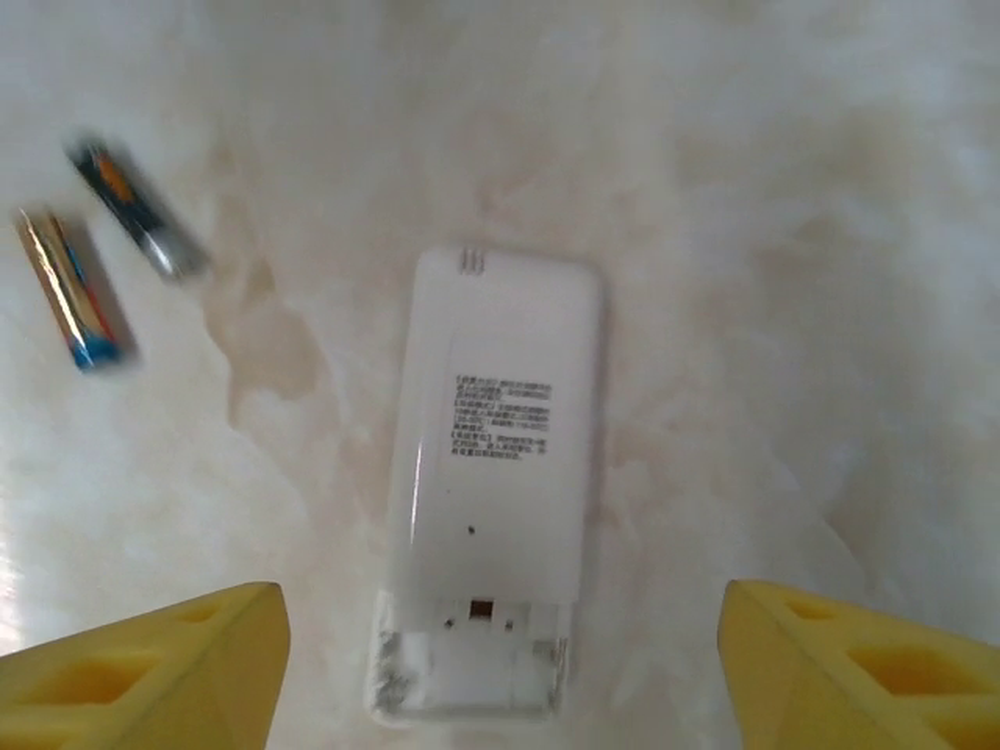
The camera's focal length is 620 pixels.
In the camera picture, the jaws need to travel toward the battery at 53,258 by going up.
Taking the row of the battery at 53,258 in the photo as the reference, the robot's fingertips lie below it.
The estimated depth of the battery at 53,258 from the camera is 15.5 centimetres.
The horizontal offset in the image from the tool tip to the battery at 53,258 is 11.4 centimetres left.
